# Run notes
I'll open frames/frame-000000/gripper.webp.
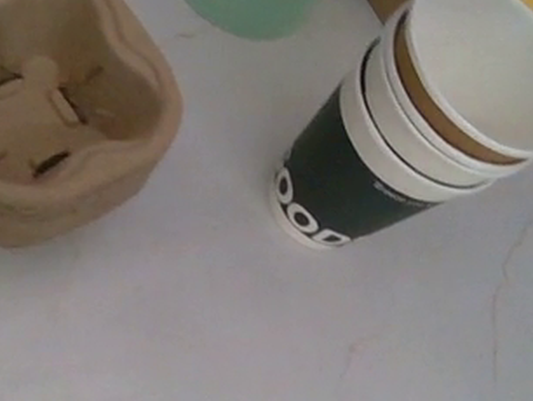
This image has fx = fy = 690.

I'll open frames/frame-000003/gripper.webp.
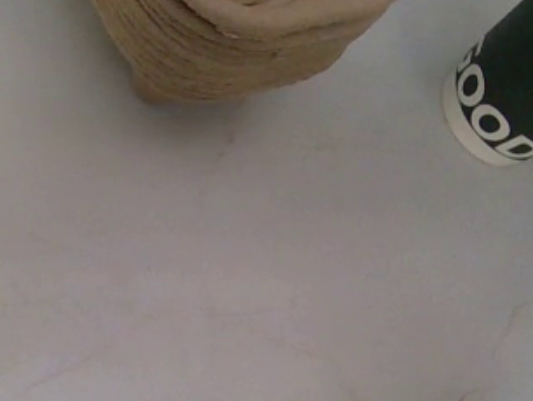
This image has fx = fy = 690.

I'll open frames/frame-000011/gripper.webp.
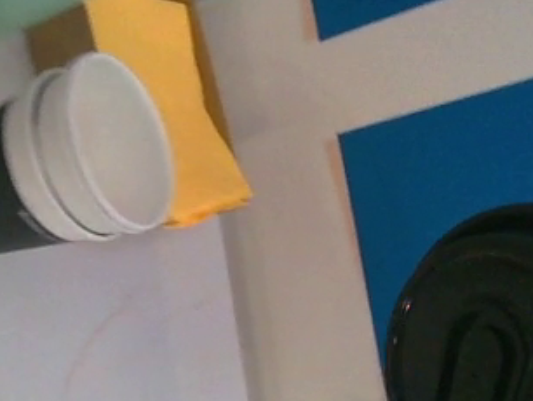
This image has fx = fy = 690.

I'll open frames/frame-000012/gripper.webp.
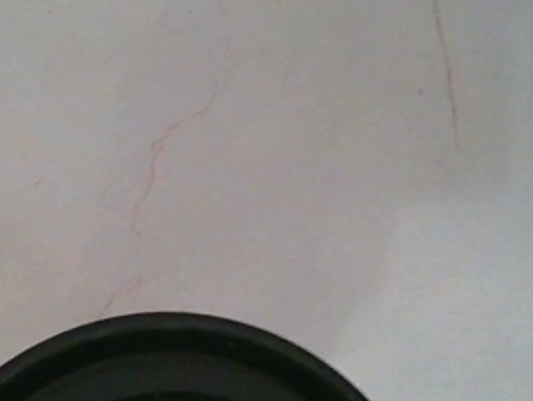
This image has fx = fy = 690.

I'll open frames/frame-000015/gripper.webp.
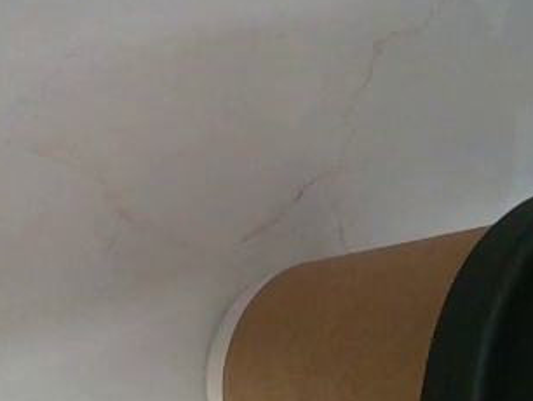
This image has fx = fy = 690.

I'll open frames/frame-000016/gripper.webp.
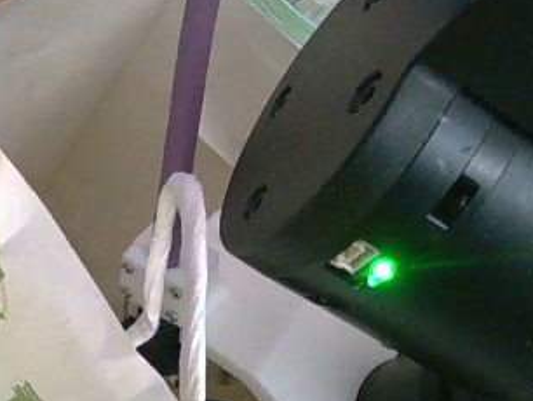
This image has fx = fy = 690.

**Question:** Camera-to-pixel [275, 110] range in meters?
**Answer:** 0.14 m

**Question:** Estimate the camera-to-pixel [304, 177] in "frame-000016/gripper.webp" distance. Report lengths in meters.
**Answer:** 0.10 m

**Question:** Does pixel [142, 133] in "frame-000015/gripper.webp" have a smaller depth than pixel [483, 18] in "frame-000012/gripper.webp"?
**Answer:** Yes

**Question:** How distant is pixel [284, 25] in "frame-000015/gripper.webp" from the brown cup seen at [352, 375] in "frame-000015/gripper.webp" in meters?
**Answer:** 0.12 m

